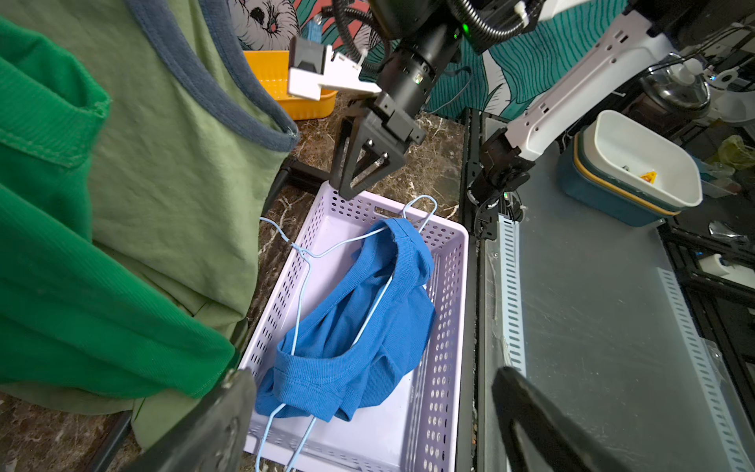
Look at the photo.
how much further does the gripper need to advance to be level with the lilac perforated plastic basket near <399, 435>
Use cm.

That'd be 13.9 centimeters.

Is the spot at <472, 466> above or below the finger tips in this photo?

In the photo, the spot at <472, 466> is below the finger tips.

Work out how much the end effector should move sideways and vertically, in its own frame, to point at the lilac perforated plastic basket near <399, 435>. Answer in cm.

It's 3.9 centimeters to the right and 30.6 centimeters down in the gripper's frame.

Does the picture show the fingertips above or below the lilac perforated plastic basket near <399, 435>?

In the picture, the fingertips are above the lilac perforated plastic basket near <399, 435>.

